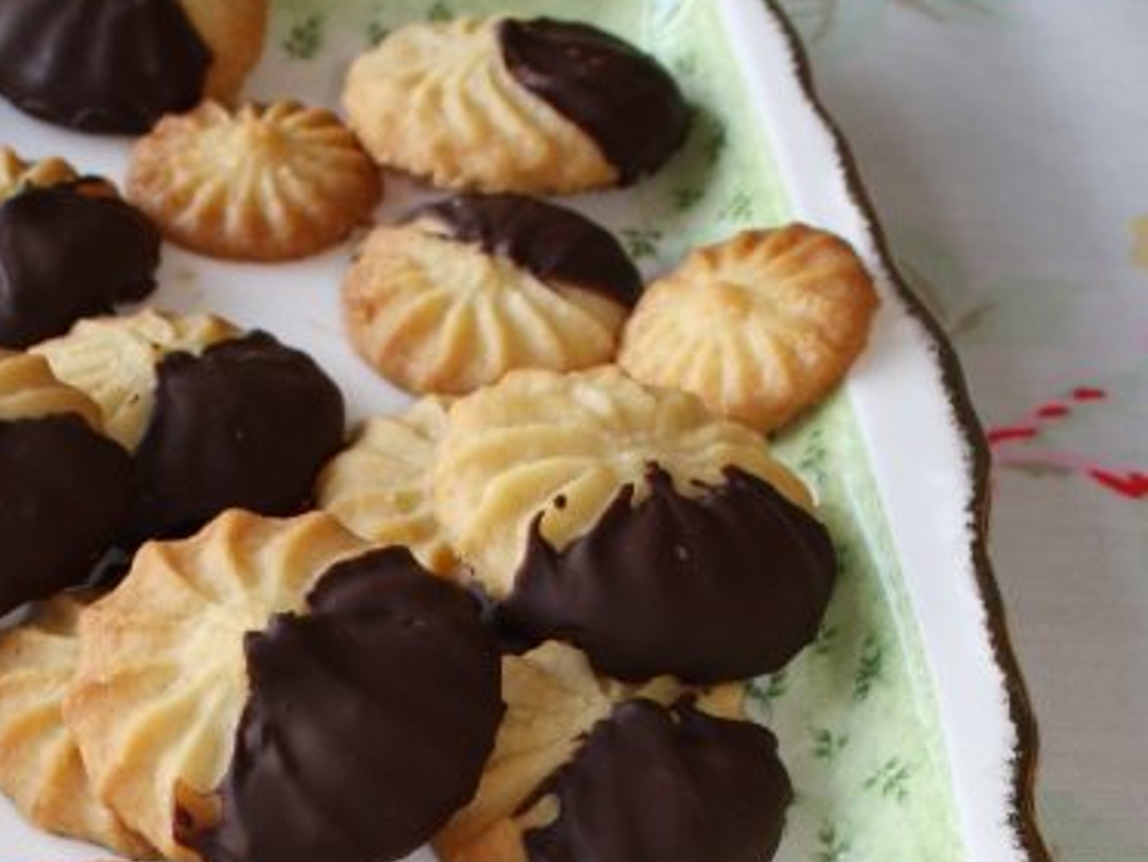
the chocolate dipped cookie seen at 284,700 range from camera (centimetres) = 41
